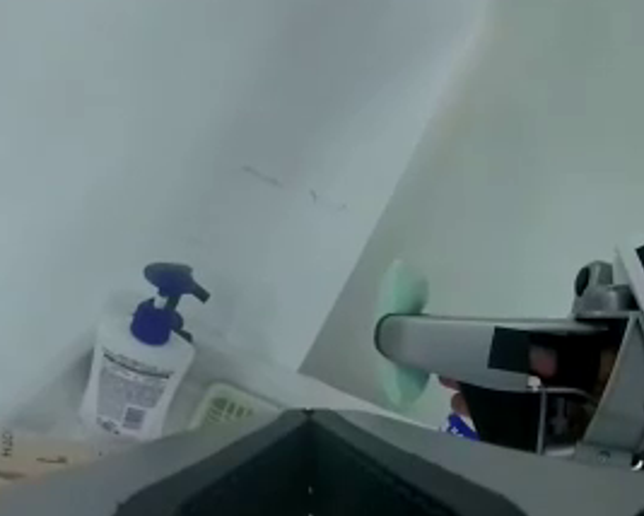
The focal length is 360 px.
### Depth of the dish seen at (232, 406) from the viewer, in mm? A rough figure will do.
370 mm, roughly.

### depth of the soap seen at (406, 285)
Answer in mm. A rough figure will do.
Its depth is about 206 mm.

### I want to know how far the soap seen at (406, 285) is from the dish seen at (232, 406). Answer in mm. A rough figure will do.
About 260 mm apart.

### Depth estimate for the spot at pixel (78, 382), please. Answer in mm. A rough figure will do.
The camera is 303 mm from the spot at pixel (78, 382).

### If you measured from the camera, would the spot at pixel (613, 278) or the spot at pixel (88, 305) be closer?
The spot at pixel (613, 278) is closer to the camera.

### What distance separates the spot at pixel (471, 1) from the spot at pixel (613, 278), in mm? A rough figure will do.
Roughly 314 mm in a straight line.

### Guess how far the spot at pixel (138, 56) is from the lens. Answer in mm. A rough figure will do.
Close to 336 mm.

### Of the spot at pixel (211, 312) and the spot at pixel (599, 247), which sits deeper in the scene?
The farther one is the spot at pixel (599, 247).

